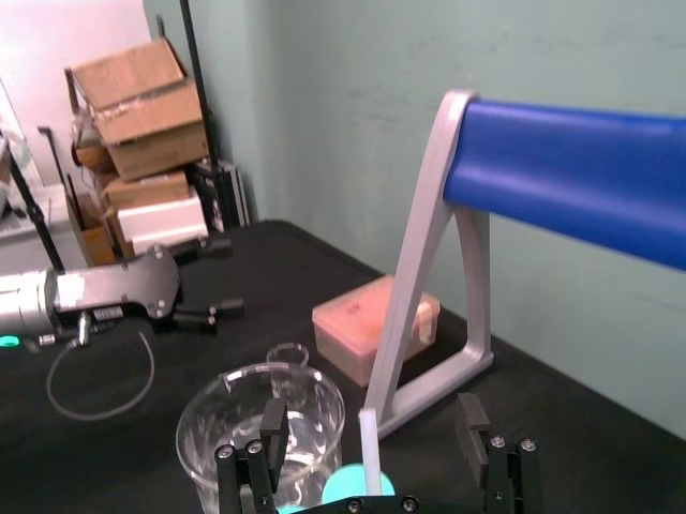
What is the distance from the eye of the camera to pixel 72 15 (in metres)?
2.026

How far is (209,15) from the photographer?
152.8 centimetres

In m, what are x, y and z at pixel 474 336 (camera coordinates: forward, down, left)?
(0.430, 0.075, -0.130)

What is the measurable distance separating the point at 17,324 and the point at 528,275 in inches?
28.32

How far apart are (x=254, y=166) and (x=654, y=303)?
1.377m

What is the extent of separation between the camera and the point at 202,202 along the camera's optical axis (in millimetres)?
1820

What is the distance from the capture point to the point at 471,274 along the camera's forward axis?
382 mm

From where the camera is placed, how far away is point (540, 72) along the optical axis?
617mm

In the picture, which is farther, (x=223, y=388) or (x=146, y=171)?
(x=146, y=171)

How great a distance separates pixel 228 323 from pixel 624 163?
1.469ft

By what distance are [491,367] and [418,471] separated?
151 mm

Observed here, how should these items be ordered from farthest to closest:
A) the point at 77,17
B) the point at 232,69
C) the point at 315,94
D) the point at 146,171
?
the point at 77,17, the point at 146,171, the point at 232,69, the point at 315,94

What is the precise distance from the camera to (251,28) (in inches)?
51.12

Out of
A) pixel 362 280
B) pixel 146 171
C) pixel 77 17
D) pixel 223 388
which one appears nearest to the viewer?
pixel 223 388

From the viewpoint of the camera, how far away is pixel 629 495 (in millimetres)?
311

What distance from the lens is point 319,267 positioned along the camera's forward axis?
2.151ft

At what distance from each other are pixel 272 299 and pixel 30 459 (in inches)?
11.88

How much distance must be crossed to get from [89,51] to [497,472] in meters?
2.654

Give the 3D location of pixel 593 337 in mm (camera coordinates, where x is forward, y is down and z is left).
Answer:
(683, 121, -401)

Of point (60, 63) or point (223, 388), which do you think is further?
point (60, 63)

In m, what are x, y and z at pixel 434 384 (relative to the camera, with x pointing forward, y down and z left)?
(0.399, 0.115, -0.083)

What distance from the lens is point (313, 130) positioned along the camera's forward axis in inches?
46.74

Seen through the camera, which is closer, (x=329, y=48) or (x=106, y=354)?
(x=106, y=354)
